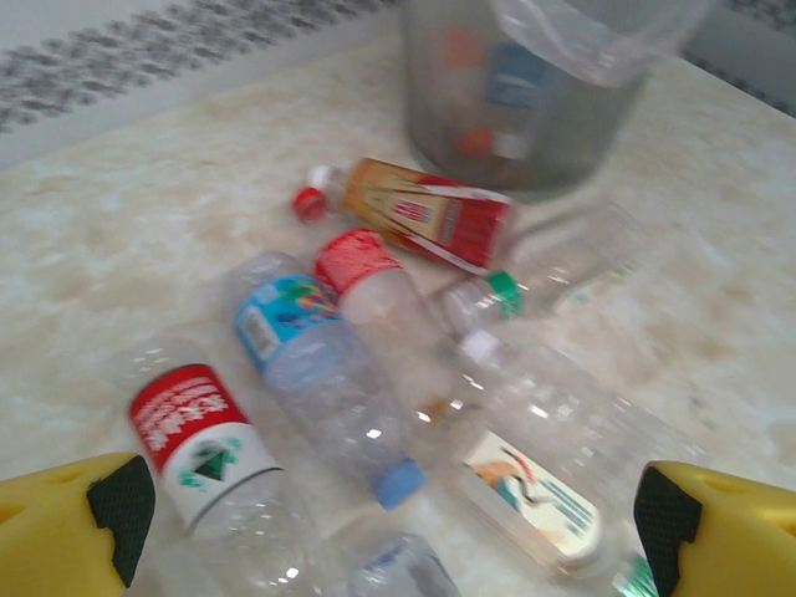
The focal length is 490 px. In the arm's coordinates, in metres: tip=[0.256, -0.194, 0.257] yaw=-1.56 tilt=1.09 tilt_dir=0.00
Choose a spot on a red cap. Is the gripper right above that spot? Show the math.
Red cap: pixel (311, 202)
Going straight down, the gripper lands: below the image
Offset right in the image ≈ -0.066 m
Offset up in the image ≈ 0.292 m
Image right, in the arm's axes = (cos(yaw), sin(yaw)) = (cos(-1.56), sin(-1.56)) = (0.011, -1.000)
Image up, in the arm's axes = (-sin(yaw), cos(yaw)) = (1.000, 0.011)
Move = offset right · image right + offset up · image up = -0.066 · (0.011, -1.000) + 0.292 · (1.000, 0.011) = (0.291, 0.069) m
New position = tip + move = (0.256, -0.194) + (0.291, 0.069) = (0.547, -0.125) m
Distance to move = √(0.291² + 0.069²) = 0.299 m
Lined up (within 0.02 m)? 0.299 ≥ 0.02, so no
